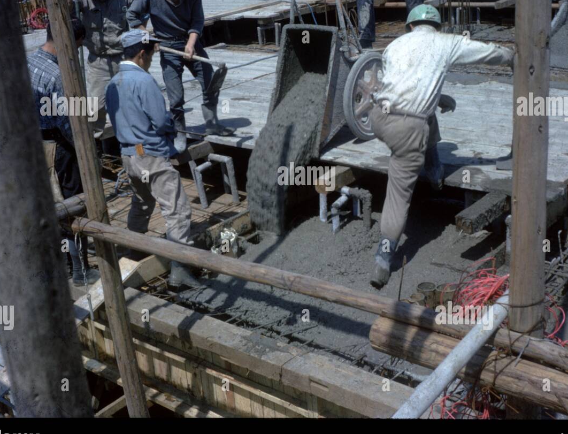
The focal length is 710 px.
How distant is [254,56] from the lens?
37.4ft

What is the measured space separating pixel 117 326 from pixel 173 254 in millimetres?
773

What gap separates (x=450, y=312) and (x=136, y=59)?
124 inches

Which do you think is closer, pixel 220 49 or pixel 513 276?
pixel 513 276

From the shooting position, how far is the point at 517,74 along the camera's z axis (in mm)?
2929

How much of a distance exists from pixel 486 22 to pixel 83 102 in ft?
34.3

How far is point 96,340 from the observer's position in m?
6.14

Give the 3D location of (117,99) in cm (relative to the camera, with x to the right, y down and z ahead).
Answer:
(-132, -94, 567)

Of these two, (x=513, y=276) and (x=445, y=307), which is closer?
(x=513, y=276)

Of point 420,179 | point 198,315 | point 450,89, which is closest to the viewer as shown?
point 198,315

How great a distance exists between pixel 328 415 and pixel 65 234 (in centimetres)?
258

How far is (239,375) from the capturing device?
5160 millimetres

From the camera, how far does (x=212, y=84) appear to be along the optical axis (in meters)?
7.47

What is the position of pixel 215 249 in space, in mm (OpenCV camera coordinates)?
(-629, 296, 6586)

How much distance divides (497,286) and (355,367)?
101 centimetres

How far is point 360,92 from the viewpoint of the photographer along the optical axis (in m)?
6.87

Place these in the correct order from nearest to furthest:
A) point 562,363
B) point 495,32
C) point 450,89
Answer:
1. point 562,363
2. point 450,89
3. point 495,32

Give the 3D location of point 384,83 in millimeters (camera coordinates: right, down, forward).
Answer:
(823, -1087, 5747)

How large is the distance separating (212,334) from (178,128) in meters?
3.21

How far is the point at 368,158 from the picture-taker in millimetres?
6826

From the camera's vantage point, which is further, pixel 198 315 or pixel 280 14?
pixel 280 14

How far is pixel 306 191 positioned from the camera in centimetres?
734

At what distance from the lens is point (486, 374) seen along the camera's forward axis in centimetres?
338
